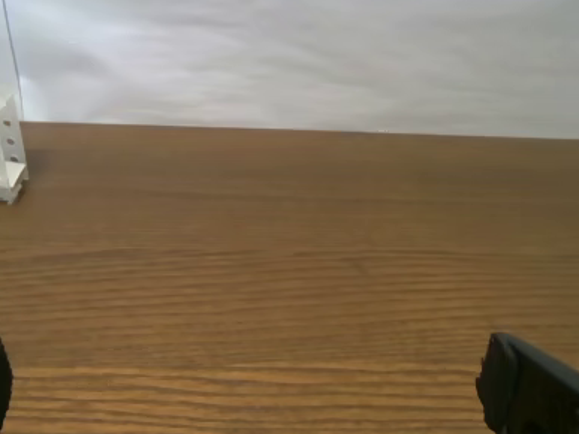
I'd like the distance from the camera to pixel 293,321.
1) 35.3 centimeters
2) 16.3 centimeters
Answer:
1)
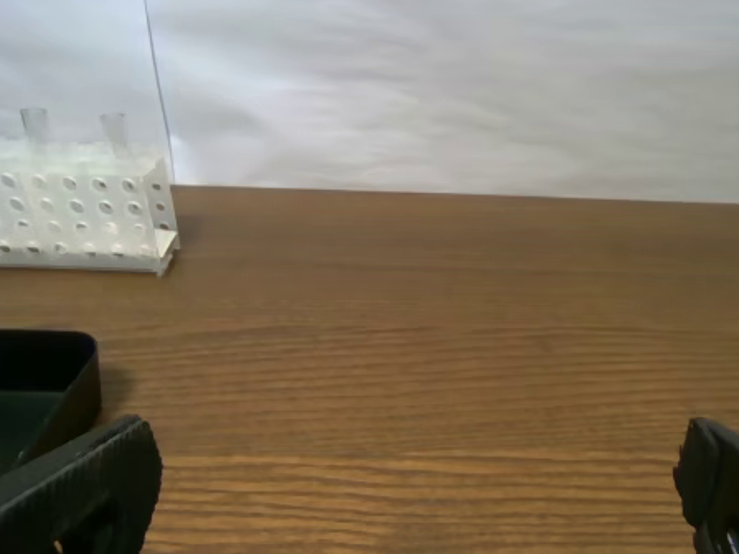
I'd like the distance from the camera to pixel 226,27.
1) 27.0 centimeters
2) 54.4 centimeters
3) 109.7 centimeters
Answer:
2)
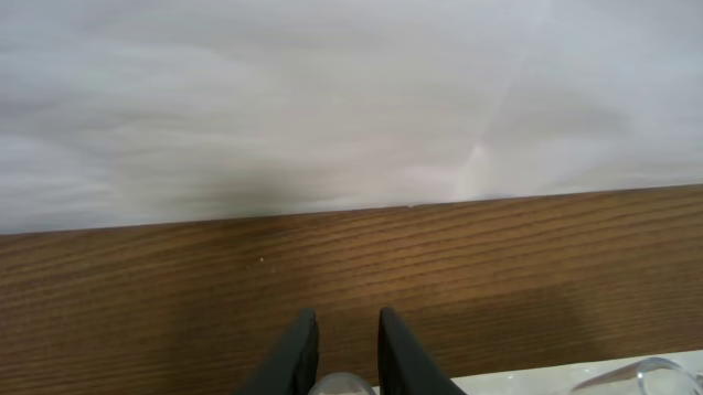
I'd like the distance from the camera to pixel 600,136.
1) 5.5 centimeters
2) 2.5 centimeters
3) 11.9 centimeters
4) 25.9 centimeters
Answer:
4)
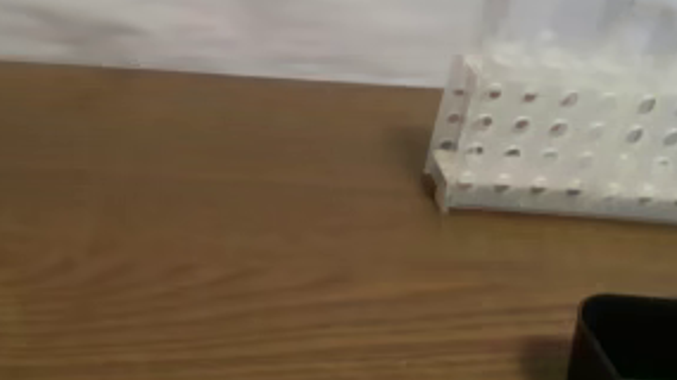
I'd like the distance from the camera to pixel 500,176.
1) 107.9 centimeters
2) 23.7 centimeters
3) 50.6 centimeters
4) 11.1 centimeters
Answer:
3)
